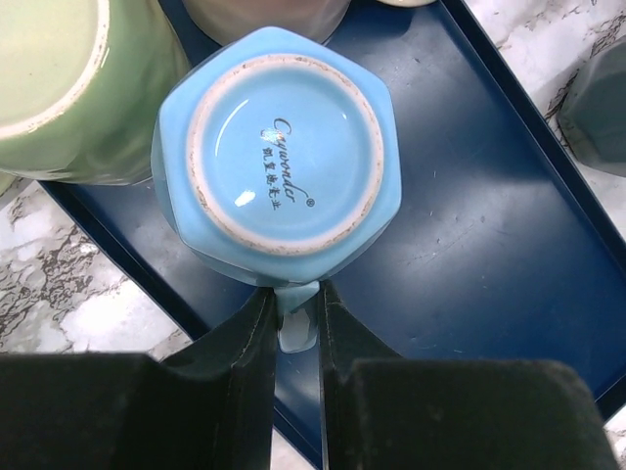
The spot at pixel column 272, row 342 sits 0.111 m from the camera.
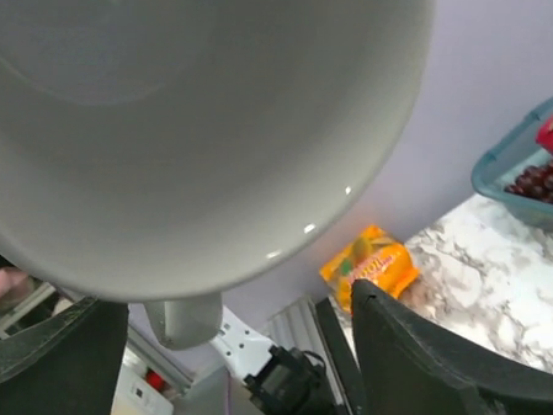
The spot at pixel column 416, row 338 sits 0.095 m from the camera.
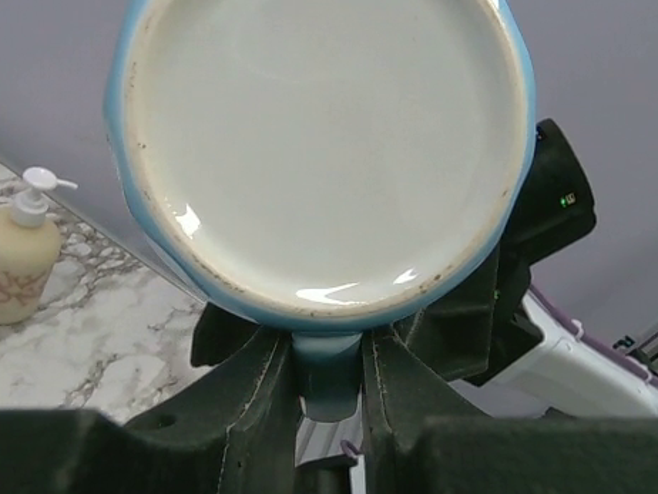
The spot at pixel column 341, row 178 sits 0.102 m from the camera.
